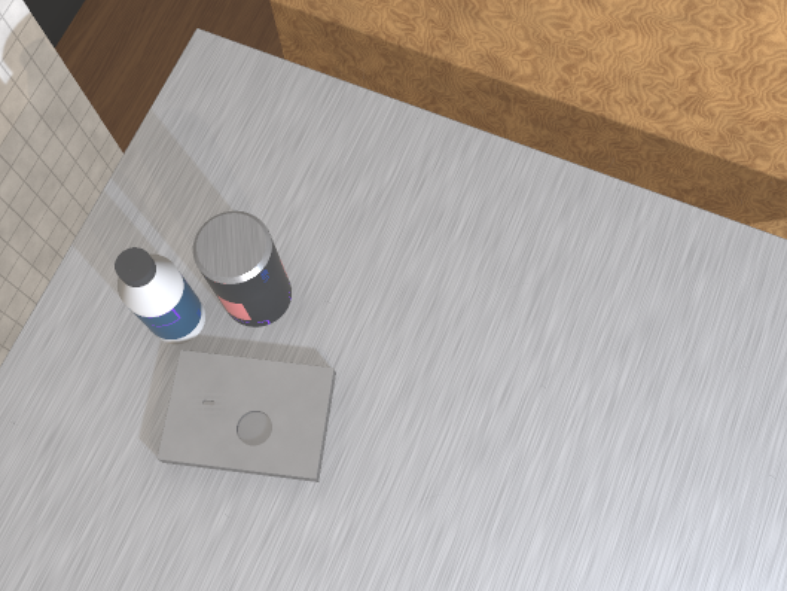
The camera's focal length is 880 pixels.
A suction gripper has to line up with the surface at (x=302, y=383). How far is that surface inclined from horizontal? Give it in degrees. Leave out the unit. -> 0
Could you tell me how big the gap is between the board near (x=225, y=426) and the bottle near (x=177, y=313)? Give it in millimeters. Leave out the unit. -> 12
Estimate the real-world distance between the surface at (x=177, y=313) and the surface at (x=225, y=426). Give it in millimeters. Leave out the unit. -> 109
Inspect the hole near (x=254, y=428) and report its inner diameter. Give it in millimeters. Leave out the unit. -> 32
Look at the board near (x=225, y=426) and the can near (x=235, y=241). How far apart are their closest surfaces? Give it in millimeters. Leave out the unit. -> 34
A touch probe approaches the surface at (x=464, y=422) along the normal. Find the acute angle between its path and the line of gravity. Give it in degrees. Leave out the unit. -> 0
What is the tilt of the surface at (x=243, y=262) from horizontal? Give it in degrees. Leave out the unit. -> 0
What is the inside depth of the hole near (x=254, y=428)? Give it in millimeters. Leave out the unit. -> 6
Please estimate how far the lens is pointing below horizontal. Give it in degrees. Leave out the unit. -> 70
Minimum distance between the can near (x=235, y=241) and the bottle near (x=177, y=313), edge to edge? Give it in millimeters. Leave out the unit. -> 19
